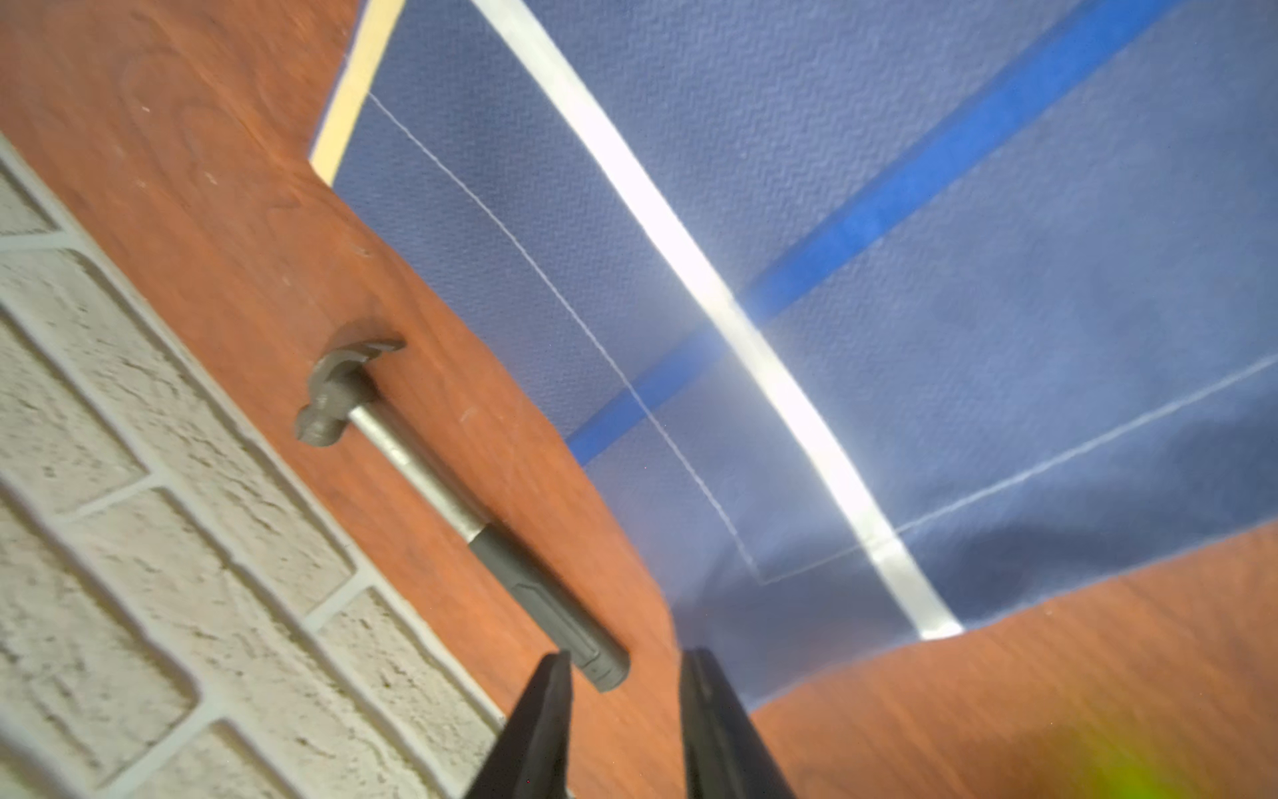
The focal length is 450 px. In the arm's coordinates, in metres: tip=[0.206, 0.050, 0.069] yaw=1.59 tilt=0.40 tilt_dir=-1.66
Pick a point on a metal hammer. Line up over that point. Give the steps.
Metal hammer: pixel (343, 401)
Where the gripper would land: (703, 497)
Error right in the picture ≈ -0.142 m
Error up in the picture ≈ 0.015 m
Picture right, in the arm's axes = (cos(yaw), sin(yaw)) = (cos(1.59), sin(1.59)) = (-0.019, 1.000)
Picture up, in the arm's axes = (-sin(yaw), cos(yaw)) = (-1.000, -0.019)
Move = error right × picture right + error up × picture up = -0.142 × (-0.019, 1.000) + 0.015 × (-1.000, -0.019) = (-0.012, -0.142) m
Goal = tip + move = (0.206, 0.050) + (-0.012, -0.142) = (0.194, -0.092) m
Distance to move = √((-0.012)² + (-0.142)²) = 0.143 m
Lined up before moving (within 0.02 m)? 0.143 ≥ 0.02, so no
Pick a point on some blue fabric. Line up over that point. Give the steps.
Blue fabric: pixel (974, 190)
Where the gripper would land: (703, 497)
Error right in the picture ≈ 0.051 m
Error up in the picture ≈ 0.085 m
Picture right, in the arm's axes = (cos(yaw), sin(yaw)) = (cos(1.59), sin(1.59)) = (-0.019, 1.000)
Picture up, in the arm's axes = (-sin(yaw), cos(yaw)) = (-1.000, -0.019)
Move = error right × picture right + error up × picture up = 0.051 × (-0.019, 1.000) + 0.085 × (-1.000, -0.019) = (-0.086, 0.049) m
Goal = tip + move = (0.206, 0.050) + (-0.086, 0.049) = (0.120, 0.099) m
Distance to move = √((-0.086)² + 0.049²) = 0.099 m
Lined up before moving (within 0.02 m)? 0.099 ≥ 0.02, so no
